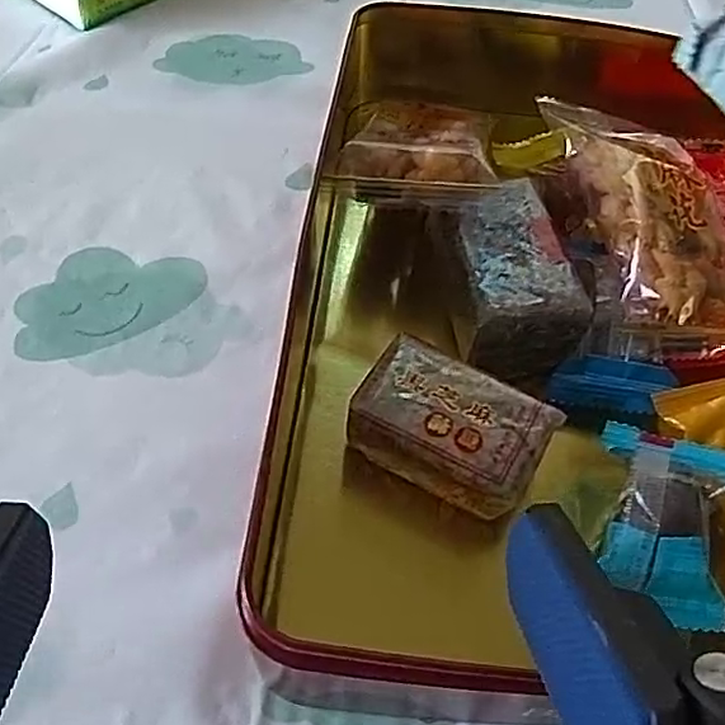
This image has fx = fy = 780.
If the brown box located at <455, 425> were picked up and set down at the tin located at <283, 417>, it would have traveled across the image to the left.
Horizontal move in the image needed to bring the grey block located at <518, 283> to the tin located at <283, 417>: left.
The grey block located at <518, 283> is the target; the vertical direction the tin located at <283, 417> needs to travel in the image is up.
Vertical direction in the photo, the brown box located at <455, 425> to the grey block located at <518, 283>: up.
